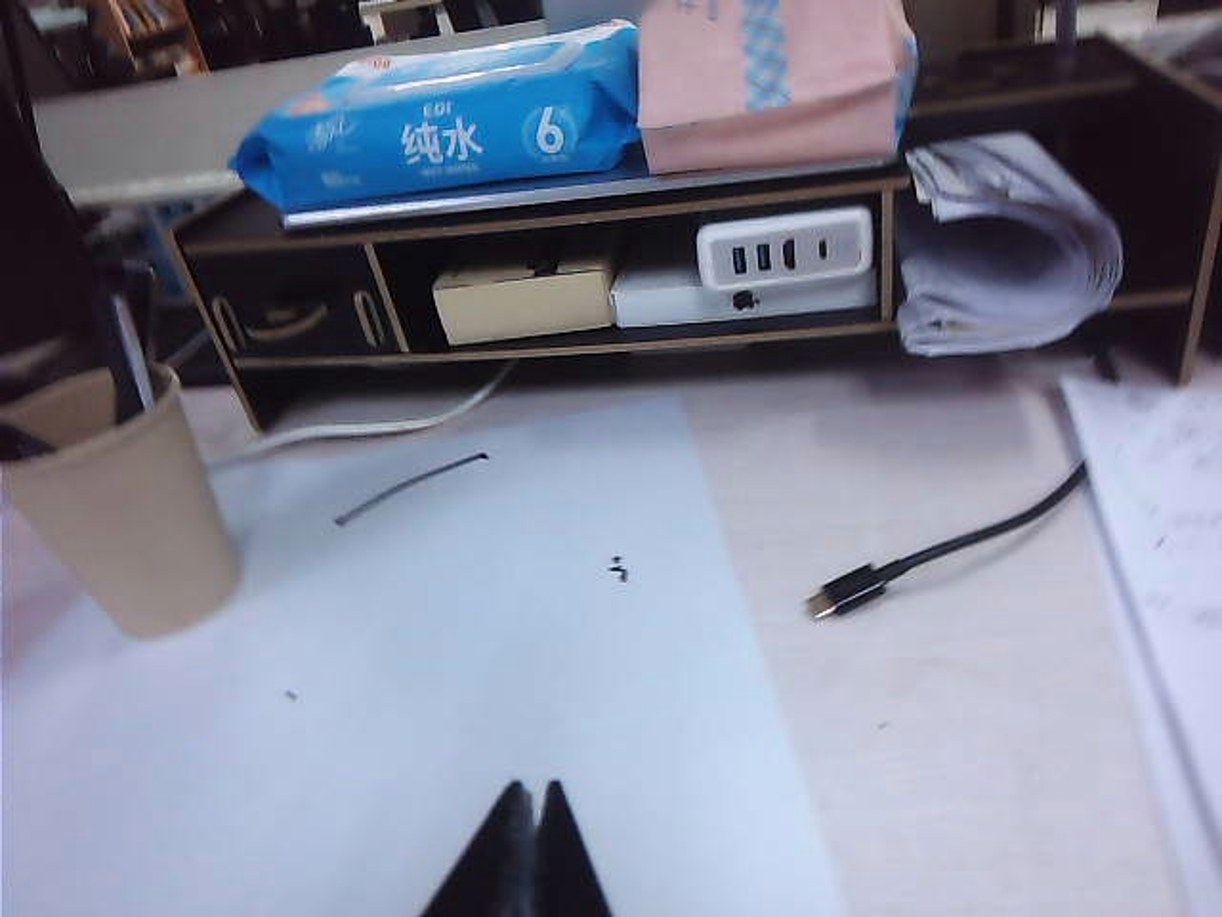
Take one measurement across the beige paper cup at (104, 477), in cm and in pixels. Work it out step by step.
Real size ≈ 11.3 cm
Edge pixels: (71, 377), (156, 634)
Size in pixels = √((156 − 71)² + (634 − 377)²) = 271 px
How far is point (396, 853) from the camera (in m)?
0.257
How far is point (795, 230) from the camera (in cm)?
38.6
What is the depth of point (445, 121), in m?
0.397
